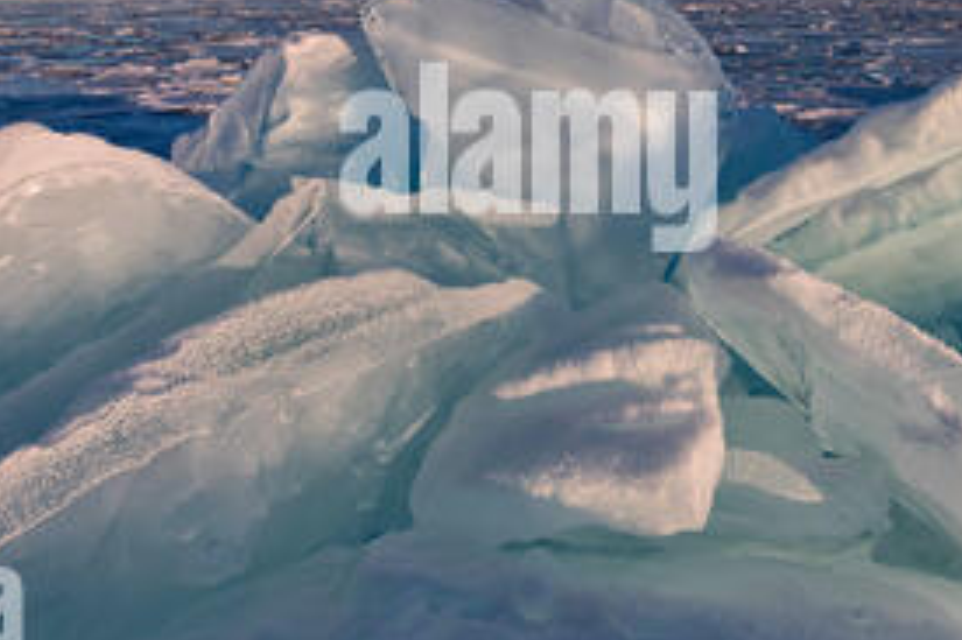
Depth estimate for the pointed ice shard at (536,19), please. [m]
Approx. 1.908 m.
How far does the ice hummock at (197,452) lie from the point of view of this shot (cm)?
Approx. 127.6 cm.
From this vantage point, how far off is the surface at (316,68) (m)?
Approx. 2.380 m.
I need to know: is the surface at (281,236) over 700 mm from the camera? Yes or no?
Yes.
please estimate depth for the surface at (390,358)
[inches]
Approx. 56.1 in.
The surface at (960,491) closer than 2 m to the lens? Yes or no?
Yes.
